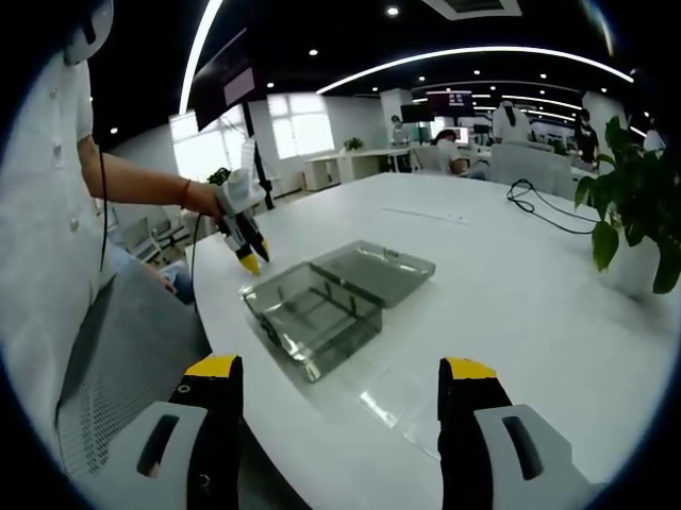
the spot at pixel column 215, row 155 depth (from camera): 3922 millimetres
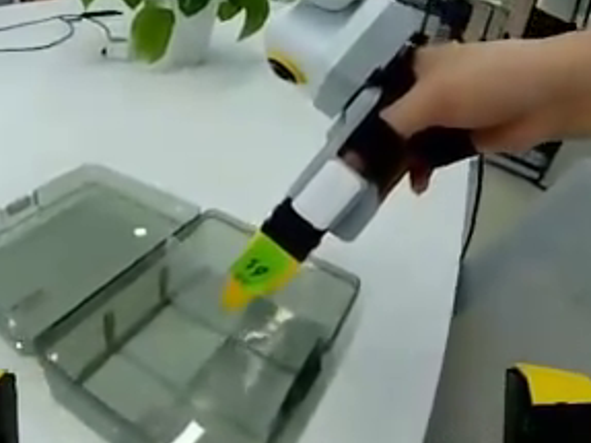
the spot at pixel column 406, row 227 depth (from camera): 436 millimetres
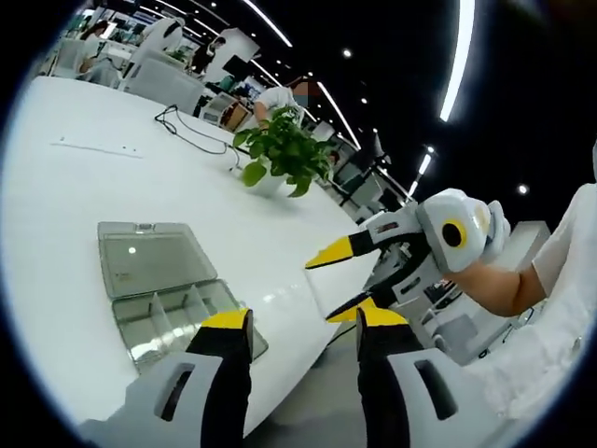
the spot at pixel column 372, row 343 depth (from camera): 69 millimetres
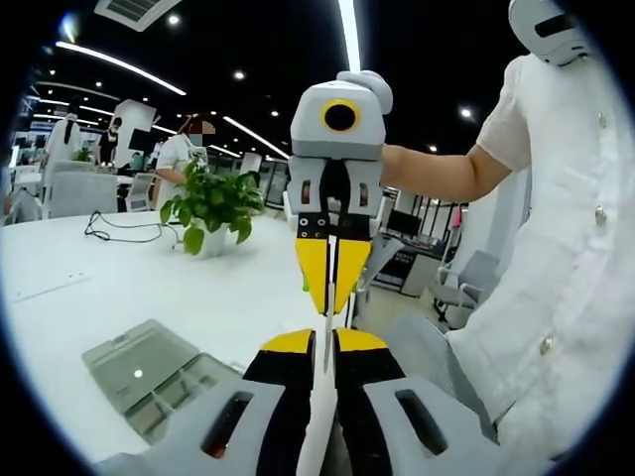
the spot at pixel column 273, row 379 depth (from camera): 61 millimetres
